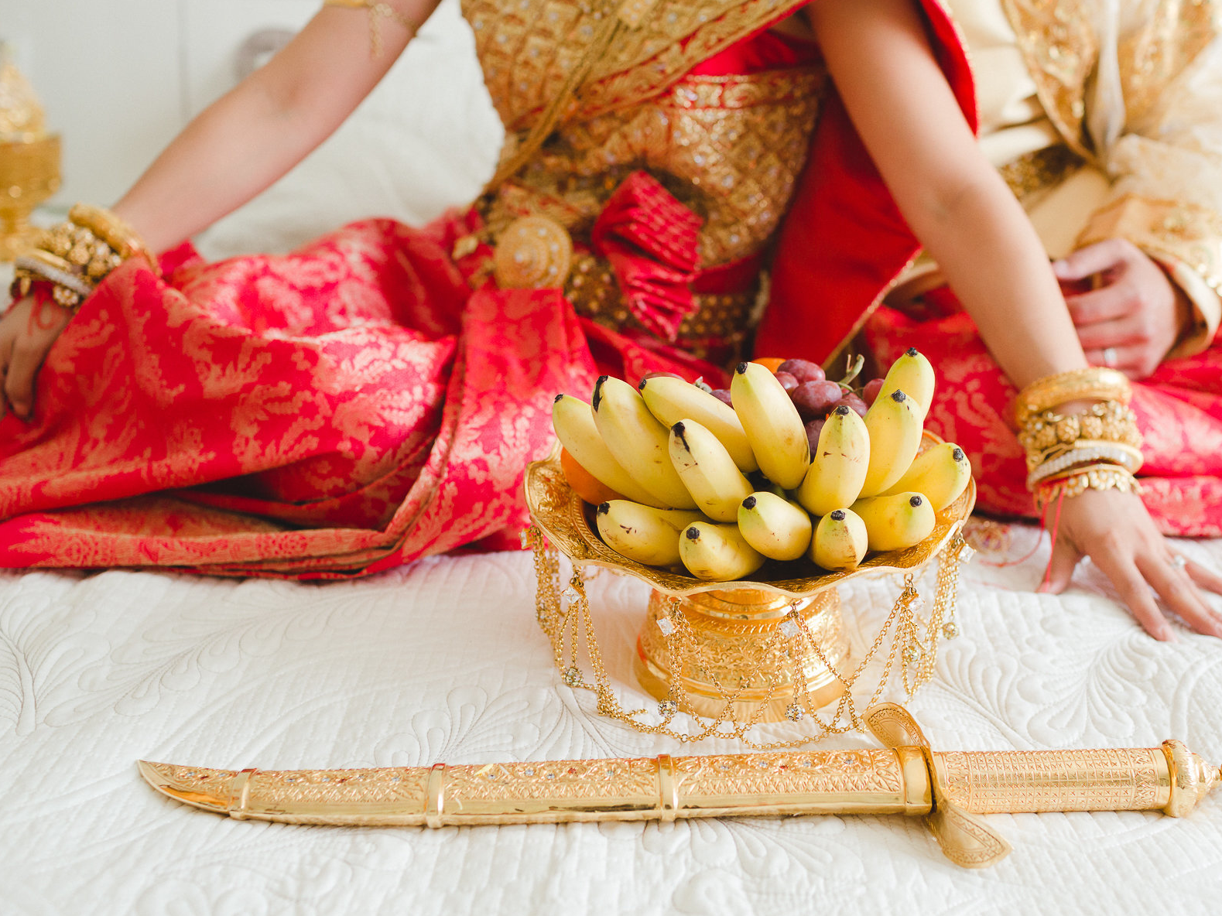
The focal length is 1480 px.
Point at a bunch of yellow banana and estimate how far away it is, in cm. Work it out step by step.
Location: (754, 470)
Edges: (564, 467), (970, 477)
Size in pixels = √((970 - 564)² + (477 - 467)²) = 406 px
Physical size ≈ 19.6 cm
Depth = focal length × physical size / size in pixels = 1480 × 19.6 / 406 = 71.4 cm
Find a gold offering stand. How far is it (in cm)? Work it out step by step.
Location: (739, 626)
Edges: (539, 603), (954, 635)
Size in pixels = √((954 - 539)² + (635 - 603)²) = 416 px
Physical size ≈ 21.7 cm
Depth = focal length × physical size / size in pixels = 1480 × 21.7 / 416 = 77.2 cm
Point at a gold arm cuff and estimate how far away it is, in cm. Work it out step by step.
Location: (1072, 390)
Edges: (1016, 404), (1130, 382)
Size in pixels = √((1130 - 1016)² + (404 - 382)²) = 116 px
Physical size ≈ 7.2 cm
Depth = focal length × physical size / size in pixels = 1480 × 7.2 / 116 = 91.9 cm
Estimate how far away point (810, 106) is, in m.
1.111
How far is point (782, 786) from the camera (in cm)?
70.3
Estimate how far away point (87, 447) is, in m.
0.987
